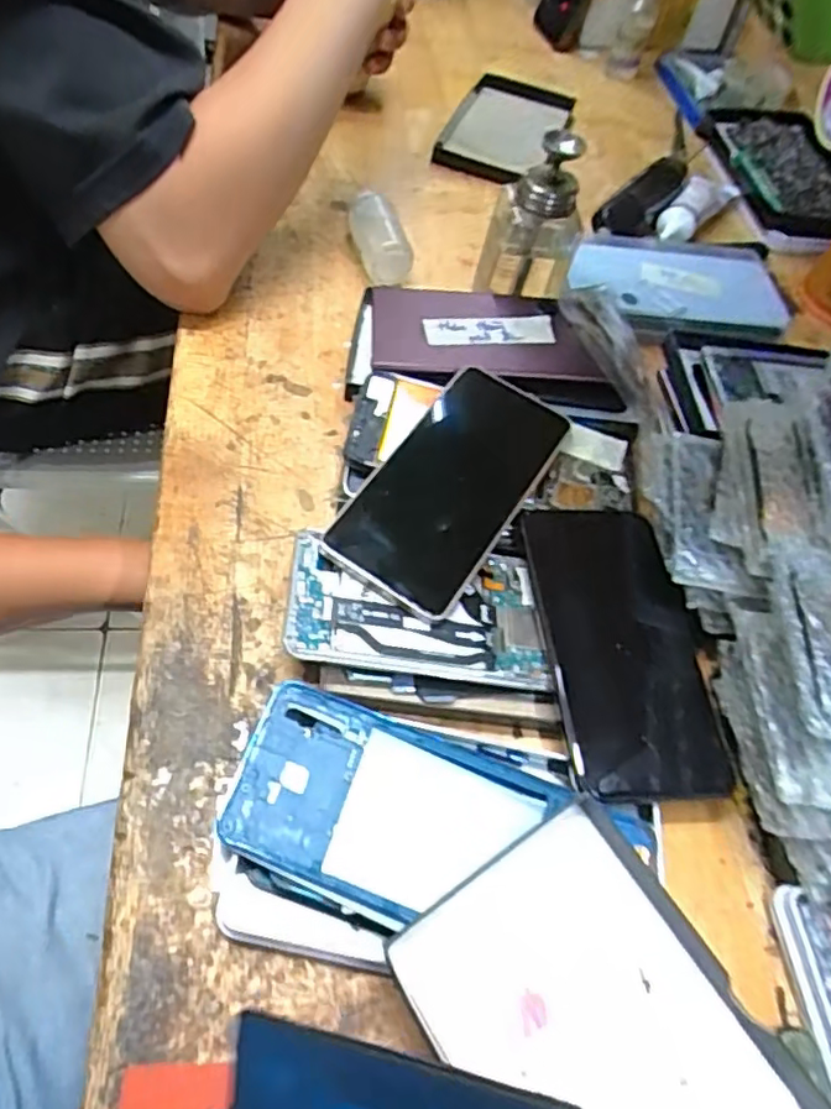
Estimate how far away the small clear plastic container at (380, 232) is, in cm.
55.7
